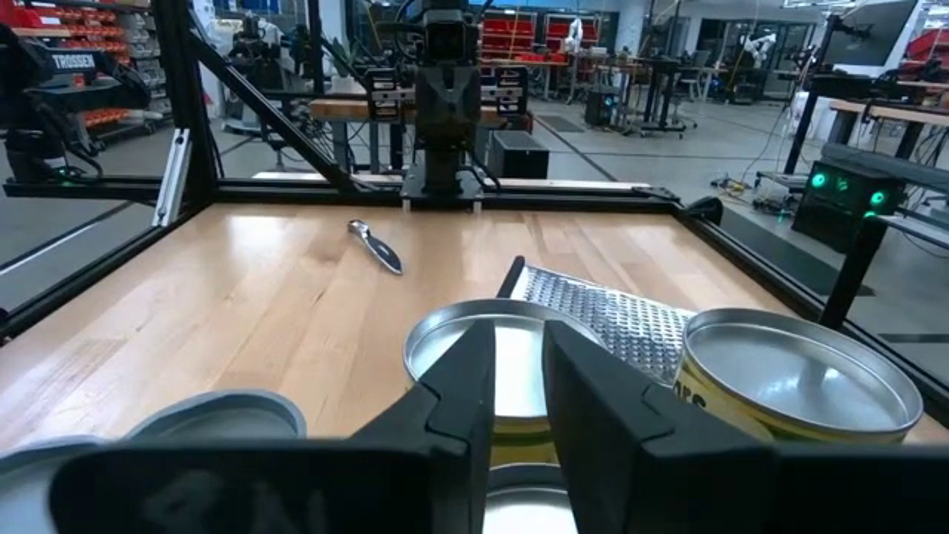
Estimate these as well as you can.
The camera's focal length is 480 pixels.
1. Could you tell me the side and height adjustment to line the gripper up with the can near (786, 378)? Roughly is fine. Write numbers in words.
one hundred forty-nine millimetres right, eighty-four millimetres down
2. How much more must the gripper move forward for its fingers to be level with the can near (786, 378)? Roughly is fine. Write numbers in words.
one hundred twelve millimetres
